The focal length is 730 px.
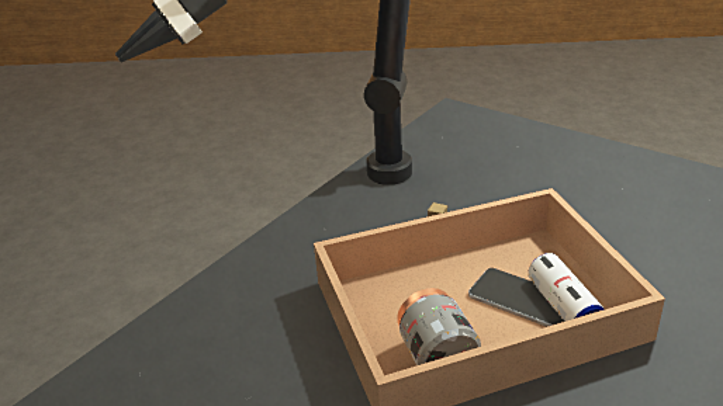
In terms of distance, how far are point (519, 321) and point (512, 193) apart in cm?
34.7

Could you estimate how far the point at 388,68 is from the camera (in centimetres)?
124.1

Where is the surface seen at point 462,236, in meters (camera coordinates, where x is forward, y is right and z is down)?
(1.150, 0.160, 0.054)

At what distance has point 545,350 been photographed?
0.904 m

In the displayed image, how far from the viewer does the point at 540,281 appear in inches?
40.61

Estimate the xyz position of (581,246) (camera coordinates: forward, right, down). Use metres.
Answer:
(1.093, 0.338, 0.067)

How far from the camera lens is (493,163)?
1.398 meters

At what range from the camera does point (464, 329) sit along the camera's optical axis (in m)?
0.895

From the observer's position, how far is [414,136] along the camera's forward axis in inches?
59.32

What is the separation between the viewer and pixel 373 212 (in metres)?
1.278

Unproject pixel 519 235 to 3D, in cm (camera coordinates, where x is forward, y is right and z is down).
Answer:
(118.7, 26.2, 5.4)

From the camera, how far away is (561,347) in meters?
0.912

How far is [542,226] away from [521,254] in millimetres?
80

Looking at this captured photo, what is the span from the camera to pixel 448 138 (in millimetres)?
1494

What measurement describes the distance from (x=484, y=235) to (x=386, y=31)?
0.372 meters
